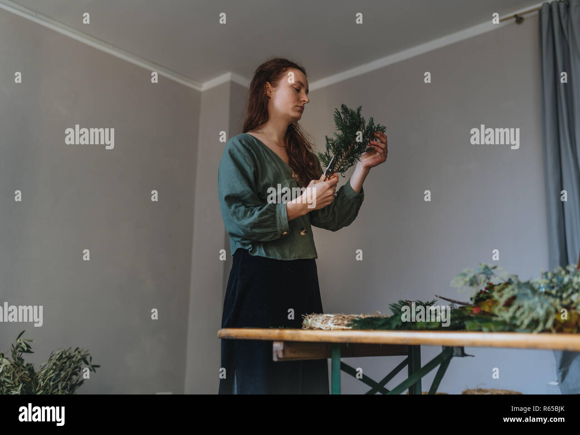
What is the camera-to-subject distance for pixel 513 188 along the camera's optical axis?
115 inches

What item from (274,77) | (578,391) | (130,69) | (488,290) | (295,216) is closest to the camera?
(488,290)

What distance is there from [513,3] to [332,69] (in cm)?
132

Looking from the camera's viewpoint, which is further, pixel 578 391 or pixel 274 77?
pixel 578 391

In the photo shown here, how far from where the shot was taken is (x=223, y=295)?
3.60 meters

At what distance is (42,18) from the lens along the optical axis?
125 inches

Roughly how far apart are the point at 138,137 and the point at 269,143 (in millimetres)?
2106

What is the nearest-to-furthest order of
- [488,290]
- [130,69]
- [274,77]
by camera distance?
[488,290] < [274,77] < [130,69]

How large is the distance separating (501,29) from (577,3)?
0.44 m

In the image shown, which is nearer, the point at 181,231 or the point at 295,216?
the point at 295,216

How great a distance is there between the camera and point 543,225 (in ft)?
9.13

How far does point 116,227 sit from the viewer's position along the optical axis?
11.1 ft

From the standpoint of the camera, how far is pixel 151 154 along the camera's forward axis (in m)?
3.66

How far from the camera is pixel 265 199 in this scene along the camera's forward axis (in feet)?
5.37

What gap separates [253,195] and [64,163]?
6.88 ft

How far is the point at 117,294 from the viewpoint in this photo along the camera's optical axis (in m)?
3.33

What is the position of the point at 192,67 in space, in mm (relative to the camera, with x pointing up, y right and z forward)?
(1128, -733, 3830)

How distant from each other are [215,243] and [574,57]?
252 cm

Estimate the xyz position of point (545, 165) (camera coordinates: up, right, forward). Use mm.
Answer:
(278, 1378, 2736)

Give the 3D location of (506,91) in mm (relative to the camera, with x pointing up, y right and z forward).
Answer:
(755, 1298, 3037)

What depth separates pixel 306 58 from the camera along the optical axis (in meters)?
3.70

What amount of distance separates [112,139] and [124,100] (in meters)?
0.31

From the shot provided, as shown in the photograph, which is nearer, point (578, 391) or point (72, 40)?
point (578, 391)
